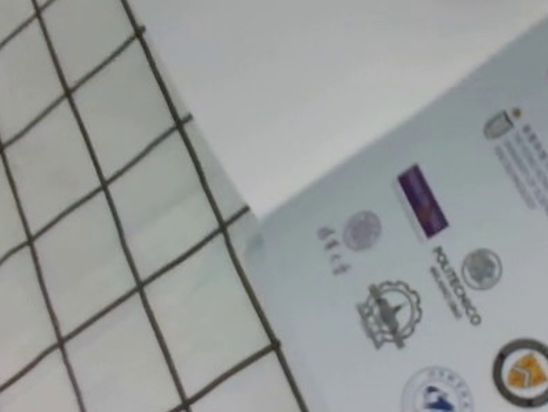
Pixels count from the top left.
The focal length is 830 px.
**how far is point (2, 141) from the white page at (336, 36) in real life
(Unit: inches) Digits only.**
6.5

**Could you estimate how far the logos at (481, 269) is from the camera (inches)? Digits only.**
10.0

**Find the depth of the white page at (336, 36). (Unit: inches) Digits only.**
11.8

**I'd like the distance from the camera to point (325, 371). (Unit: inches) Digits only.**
10.8

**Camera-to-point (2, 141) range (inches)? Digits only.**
14.8

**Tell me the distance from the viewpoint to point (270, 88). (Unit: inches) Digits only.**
12.2

